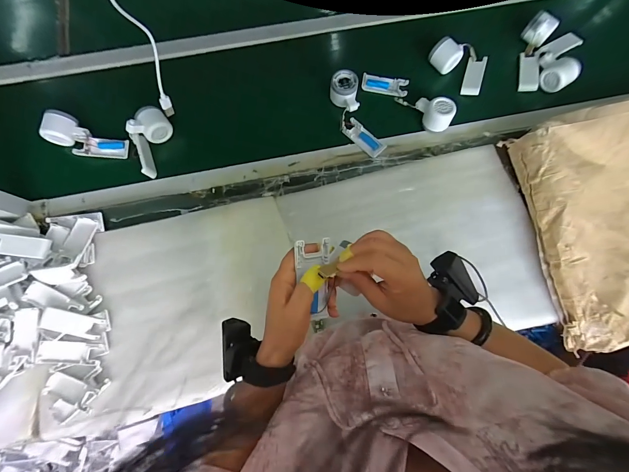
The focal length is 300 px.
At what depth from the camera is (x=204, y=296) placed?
0.594m

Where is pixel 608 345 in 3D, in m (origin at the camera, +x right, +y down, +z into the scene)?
(0.533, 0.199, 0.539)

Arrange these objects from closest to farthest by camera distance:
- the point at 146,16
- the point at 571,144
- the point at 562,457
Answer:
the point at 562,457 < the point at 571,144 < the point at 146,16

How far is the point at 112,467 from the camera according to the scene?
60.5 centimetres

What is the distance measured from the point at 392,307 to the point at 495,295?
411mm

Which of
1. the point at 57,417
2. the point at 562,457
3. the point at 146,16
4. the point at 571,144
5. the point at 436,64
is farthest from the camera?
the point at 146,16

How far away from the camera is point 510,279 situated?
59.9 cm

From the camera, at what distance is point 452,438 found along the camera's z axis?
216mm

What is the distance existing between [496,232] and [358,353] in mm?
442

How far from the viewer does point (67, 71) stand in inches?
28.82

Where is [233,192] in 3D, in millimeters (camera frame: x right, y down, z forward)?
(-172, -91, 634)

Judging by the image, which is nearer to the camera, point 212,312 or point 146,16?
point 212,312

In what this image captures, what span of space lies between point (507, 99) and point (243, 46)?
2.215ft

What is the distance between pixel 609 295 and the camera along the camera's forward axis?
552 millimetres

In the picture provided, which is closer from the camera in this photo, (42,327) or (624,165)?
(42,327)

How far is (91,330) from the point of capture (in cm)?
54.9

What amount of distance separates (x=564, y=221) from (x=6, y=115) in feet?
4.113

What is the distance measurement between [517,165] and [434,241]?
0.224m

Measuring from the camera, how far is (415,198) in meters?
0.635

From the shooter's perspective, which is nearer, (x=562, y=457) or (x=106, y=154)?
(x=562, y=457)

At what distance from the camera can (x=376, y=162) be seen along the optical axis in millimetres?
642

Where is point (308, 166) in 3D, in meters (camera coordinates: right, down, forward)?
(-0.014, -0.148, 0.646)

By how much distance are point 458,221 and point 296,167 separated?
35.6 cm
